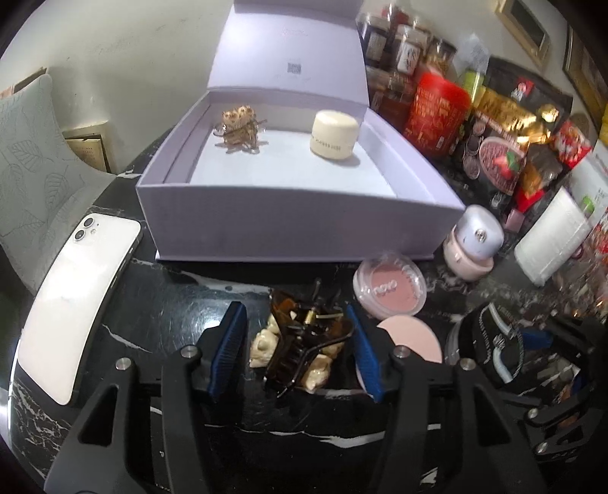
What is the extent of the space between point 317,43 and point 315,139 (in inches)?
7.42

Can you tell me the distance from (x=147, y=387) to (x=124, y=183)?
21.2 cm

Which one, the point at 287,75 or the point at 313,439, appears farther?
the point at 287,75

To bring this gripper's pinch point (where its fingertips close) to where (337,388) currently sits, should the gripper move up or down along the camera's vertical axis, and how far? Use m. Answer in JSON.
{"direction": "down", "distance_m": 0.044}

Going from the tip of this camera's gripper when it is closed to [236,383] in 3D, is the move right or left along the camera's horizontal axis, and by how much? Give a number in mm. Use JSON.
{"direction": "left", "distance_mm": 31}

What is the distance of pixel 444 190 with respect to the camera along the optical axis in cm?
16.8

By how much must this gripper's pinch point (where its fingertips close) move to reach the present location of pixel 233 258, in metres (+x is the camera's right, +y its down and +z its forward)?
(-0.041, -0.025, 0.019)

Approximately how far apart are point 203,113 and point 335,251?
0.730 ft

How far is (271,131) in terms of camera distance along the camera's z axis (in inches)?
11.43

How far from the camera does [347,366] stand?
0.12m

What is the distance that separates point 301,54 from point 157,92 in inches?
18.22

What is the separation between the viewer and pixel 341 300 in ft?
0.48

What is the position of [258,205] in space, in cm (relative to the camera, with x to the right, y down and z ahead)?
(-2.0, -2.0, 12.0)

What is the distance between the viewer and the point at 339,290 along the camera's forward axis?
15.2 centimetres

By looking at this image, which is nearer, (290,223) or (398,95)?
(290,223)

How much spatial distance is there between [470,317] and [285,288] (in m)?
0.13

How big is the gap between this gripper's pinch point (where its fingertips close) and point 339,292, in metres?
0.04

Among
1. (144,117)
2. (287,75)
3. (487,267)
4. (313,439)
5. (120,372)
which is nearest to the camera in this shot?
(120,372)

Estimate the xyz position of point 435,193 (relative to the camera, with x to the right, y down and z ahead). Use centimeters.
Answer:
(12.4, -4.5, 17.9)

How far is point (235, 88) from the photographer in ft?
0.80

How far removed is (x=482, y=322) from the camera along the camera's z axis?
0.361ft

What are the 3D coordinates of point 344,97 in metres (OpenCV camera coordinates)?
(0.066, -0.205, 0.275)

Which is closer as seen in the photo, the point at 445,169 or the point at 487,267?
the point at 487,267

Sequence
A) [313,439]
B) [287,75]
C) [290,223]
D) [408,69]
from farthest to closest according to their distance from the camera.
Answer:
[408,69] > [287,75] > [290,223] > [313,439]

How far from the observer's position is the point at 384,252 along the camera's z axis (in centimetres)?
16.9

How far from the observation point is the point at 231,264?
150mm

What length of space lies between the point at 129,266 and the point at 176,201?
6.9 centimetres
